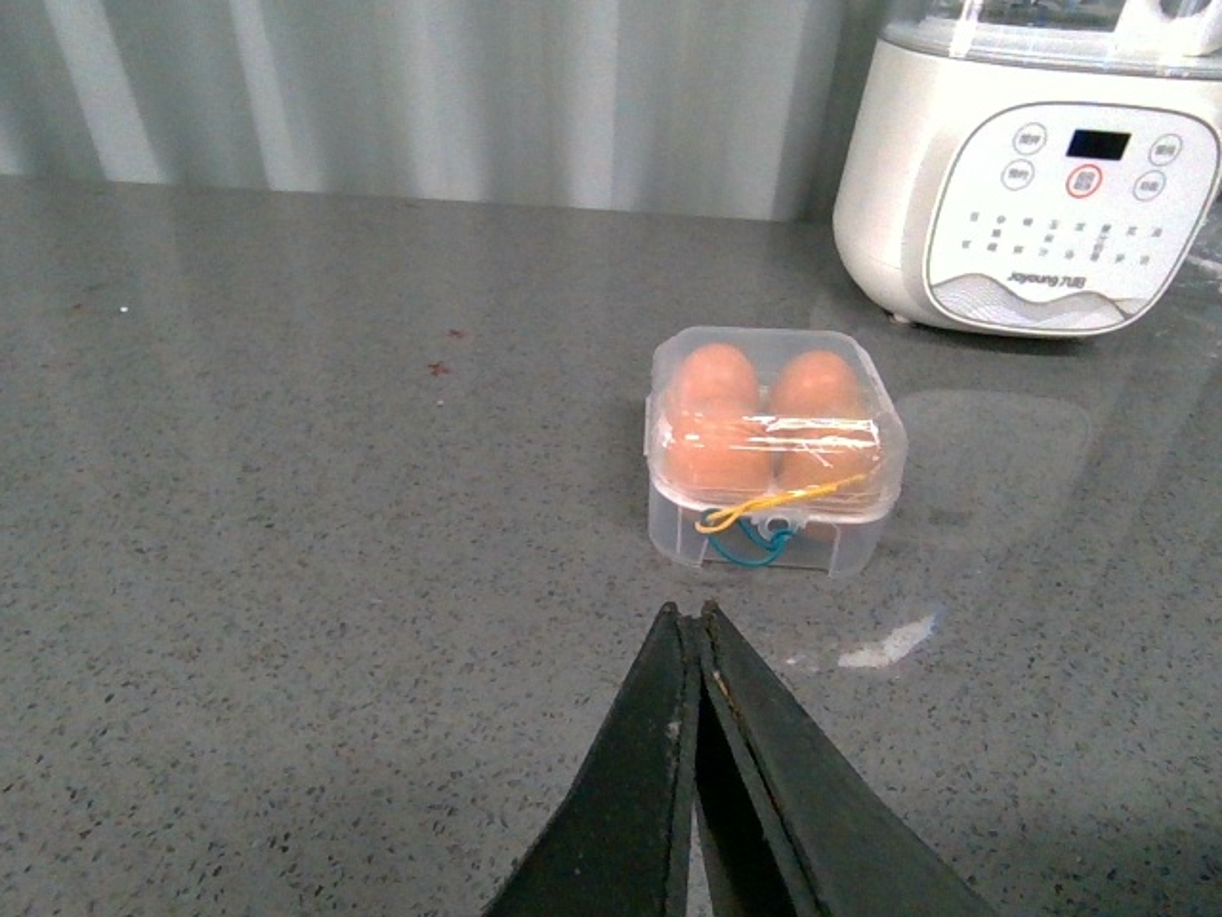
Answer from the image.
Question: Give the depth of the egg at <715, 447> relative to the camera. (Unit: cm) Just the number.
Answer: 28.7

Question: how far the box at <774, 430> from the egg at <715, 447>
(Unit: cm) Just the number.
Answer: 2.4

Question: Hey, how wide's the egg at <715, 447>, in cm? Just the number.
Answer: 4.0

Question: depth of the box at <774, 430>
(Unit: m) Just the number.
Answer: 0.288

